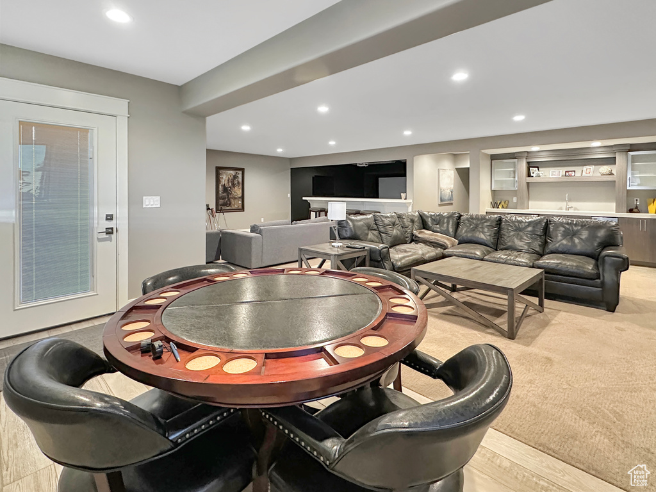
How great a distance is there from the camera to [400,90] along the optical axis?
3.95m

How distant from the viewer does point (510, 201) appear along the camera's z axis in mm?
7727

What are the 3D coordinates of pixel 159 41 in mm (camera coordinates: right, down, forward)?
(-1288, -1562, 2631)

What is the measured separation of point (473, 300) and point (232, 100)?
11.0ft

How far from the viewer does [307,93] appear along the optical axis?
13.3ft

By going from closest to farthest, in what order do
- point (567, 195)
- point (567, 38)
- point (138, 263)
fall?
point (567, 38)
point (138, 263)
point (567, 195)

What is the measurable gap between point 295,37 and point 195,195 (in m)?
2.16

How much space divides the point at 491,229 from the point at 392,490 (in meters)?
4.83

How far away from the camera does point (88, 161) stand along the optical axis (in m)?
3.16

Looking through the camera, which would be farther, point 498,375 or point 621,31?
point 621,31

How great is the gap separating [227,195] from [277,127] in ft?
12.7

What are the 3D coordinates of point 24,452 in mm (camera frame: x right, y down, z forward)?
(-1439, 978, 1632)

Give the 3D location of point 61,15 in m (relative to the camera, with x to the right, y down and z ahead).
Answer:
(-1.77, -1.53, 2.28)

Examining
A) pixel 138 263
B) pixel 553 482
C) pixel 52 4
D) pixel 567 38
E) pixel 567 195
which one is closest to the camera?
pixel 553 482

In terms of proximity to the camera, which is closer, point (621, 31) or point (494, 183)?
point (621, 31)

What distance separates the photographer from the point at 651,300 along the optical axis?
3.96m

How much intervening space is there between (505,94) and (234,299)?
4.02 metres

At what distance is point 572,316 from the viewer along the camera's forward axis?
11.3 ft

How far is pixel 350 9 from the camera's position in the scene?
6.79 feet

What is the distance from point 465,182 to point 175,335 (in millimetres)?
10356

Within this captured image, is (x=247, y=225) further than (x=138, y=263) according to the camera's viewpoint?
Yes

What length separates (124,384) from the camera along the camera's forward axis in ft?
7.27

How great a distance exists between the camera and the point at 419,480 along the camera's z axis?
0.76 meters
